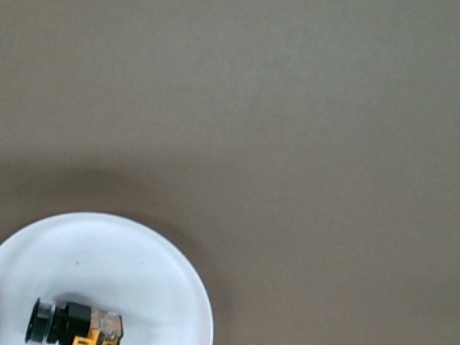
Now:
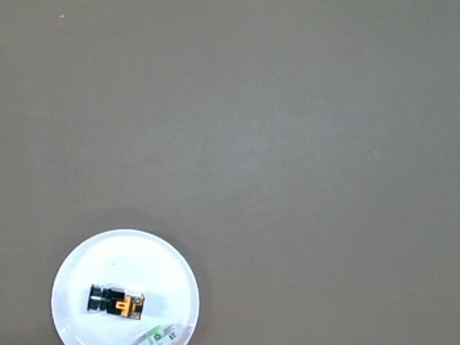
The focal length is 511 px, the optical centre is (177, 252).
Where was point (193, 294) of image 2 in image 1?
[204, 322]
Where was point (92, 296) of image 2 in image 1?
[34, 323]
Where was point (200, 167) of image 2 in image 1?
[242, 115]
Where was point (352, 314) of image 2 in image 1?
out of view
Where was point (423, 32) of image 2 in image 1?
out of view
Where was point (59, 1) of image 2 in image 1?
out of view
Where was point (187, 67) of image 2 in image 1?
out of view
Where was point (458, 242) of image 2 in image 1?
out of view
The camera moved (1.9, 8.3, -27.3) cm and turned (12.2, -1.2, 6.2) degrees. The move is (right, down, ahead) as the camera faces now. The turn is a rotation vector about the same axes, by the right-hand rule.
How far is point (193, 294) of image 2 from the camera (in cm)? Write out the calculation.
In image 1: (204, 322)
Lens distortion: small
Without the rotation = (204, 322) rotated by (-12.2, 1.2, -6.2) degrees = (230, 434)
Shift in y = 434 - 294 = 140 px
Pixels from centre = 434 - 252 = 182 px
Depth = (focal length * move down - pixels from centre * move ahead) / shift = (511 * 8.3 - 182 * (-27.3)) / 140 = (4241.3 - (-4968.6)) / 140 = 9209.9 / 140 = 65.8 cm
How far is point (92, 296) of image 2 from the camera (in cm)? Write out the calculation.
In image 1: (34, 323)
Lens distortion: small
Without the rotation = (34, 323) rotated by (-12.2, 1.2, -6.2) degrees = (53, 454)
Shift in y = 454 - 296 = 158 px
Pixels from centre = 454 - 252 = 202 px
Depth = (focal length * move down - pixels from centre * move ahead) / shift = (511 * 8.3 - 202 * (-27.3)) / 158 = (4241.3 - (-5514.6)) / 158 = 9755.9 / 158 = 61.7 cm
